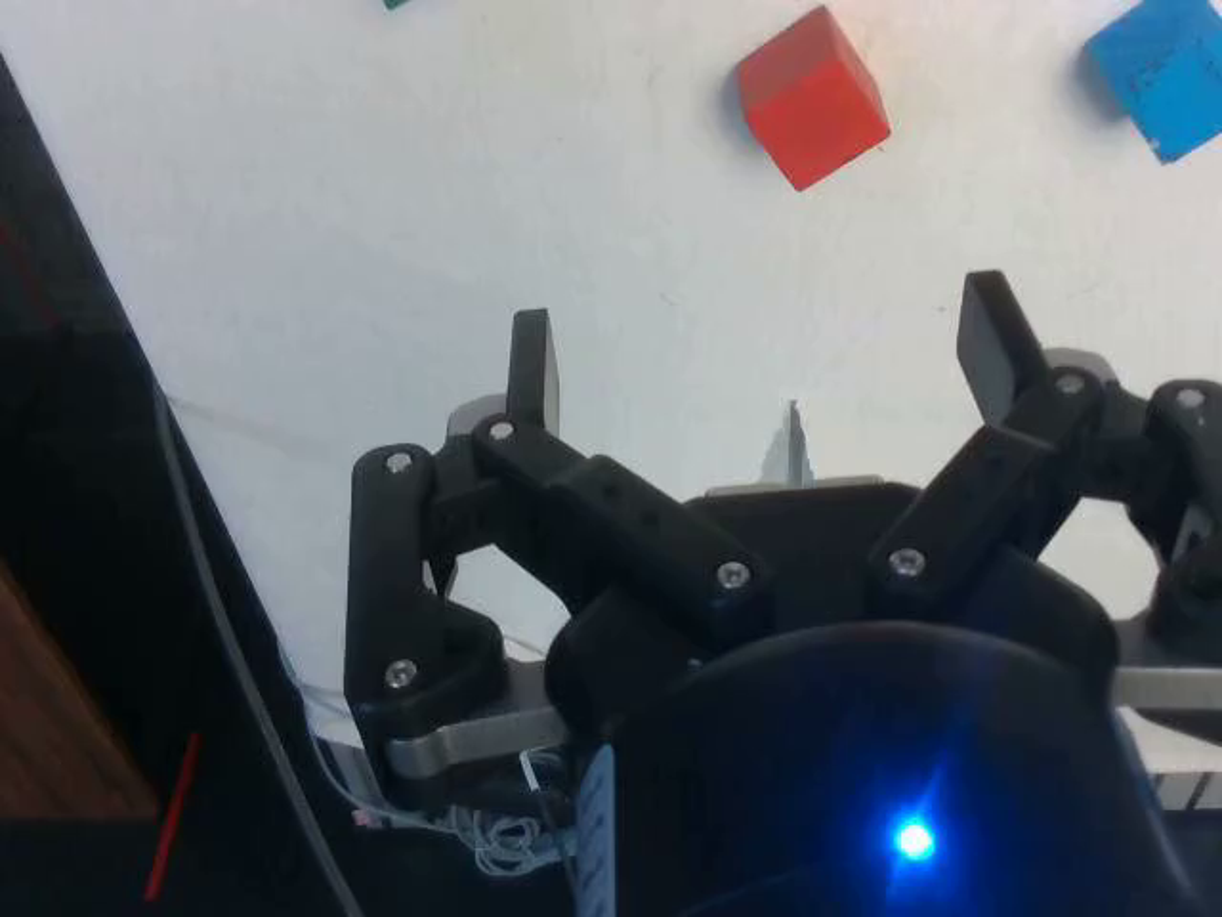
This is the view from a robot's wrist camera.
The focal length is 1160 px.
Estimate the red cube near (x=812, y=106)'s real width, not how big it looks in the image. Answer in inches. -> 2.1 inches
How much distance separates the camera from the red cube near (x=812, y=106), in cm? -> 50.8 centimeters
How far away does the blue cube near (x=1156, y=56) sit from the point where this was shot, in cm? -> 49.7 centimeters
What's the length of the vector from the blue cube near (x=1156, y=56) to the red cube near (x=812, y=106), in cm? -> 14.5 centimeters
